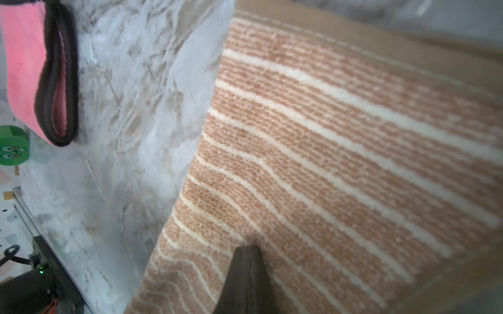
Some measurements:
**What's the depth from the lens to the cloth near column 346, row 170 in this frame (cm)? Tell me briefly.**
6.9 cm or so.

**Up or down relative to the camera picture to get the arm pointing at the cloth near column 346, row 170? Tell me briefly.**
Up, in the image.

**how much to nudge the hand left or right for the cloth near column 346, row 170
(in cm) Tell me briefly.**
That's 3.8 cm to the right.

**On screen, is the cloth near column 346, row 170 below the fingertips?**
No.

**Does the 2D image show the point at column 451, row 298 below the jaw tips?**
Yes.

